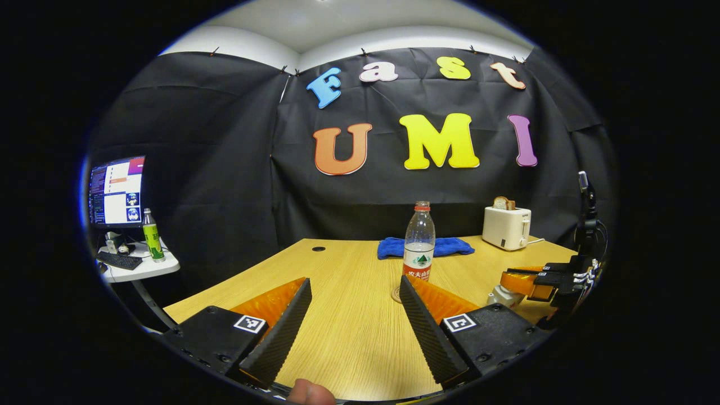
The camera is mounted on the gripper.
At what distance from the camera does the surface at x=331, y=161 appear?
29.7 inches.
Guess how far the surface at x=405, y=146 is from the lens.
Roughly 26.8 inches.
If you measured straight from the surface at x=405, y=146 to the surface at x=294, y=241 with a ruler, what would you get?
Around 28.4 inches, point to point.
